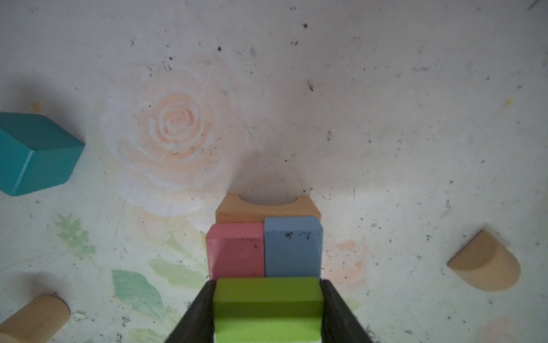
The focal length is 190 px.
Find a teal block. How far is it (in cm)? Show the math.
Position in the image: (40, 151)
Endpoints: (42, 115), (42, 189)
Apparent size = 189 - 115 = 74 px
Physical size ≈ 4.3 cm
Distance from the camera = focal length * physical size / apparent size = 190 * 4.3 / 74 = 11.0 cm
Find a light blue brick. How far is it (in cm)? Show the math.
Position in the image: (294, 235)
Endpoints: (264, 246), (322, 246)
Apparent size = 322 - 264 = 58 px
Physical size ≈ 2.8 cm
Distance from the camera = focal length * physical size / apparent size = 190 * 2.8 / 58 = 9.2 cm
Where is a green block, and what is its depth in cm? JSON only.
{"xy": [263, 309], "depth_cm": 8.5}
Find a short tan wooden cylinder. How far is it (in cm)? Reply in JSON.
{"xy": [52, 313], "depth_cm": 14.5}
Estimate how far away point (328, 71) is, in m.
0.117
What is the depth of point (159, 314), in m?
0.158
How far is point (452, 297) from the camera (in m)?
0.157
